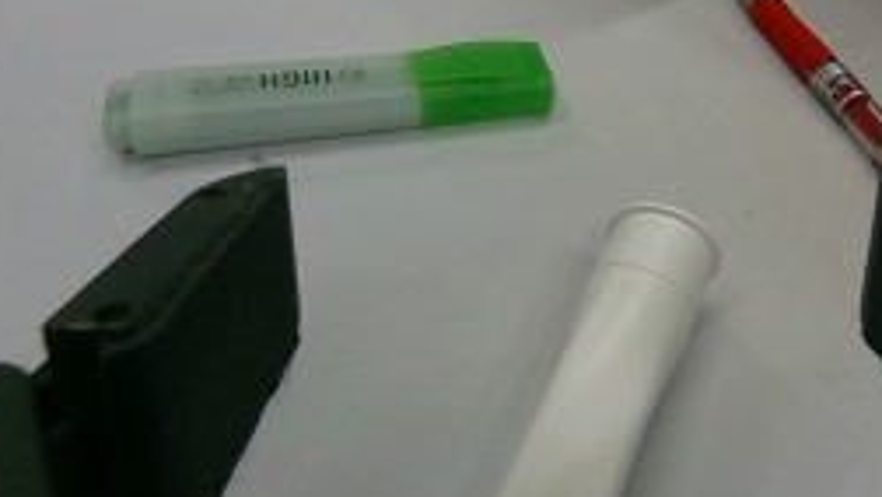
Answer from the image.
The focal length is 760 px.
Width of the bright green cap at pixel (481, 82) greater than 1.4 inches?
no
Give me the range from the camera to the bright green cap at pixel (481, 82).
Its depth is about 21.7 centimetres.
